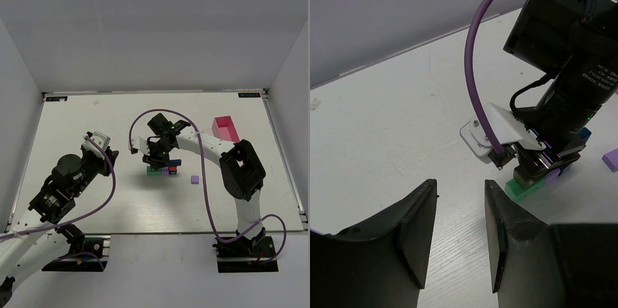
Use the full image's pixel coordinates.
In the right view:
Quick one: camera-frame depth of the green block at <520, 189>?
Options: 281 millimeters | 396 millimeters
396 millimeters
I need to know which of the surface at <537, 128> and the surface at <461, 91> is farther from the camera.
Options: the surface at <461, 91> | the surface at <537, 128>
the surface at <461, 91>
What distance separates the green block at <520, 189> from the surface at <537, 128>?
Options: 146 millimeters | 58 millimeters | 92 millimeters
146 millimeters
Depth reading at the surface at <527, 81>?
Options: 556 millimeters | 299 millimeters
556 millimeters
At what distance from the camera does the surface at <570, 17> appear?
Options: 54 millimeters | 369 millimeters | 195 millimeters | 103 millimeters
195 millimeters
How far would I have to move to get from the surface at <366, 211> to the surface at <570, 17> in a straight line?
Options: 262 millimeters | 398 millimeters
398 millimeters
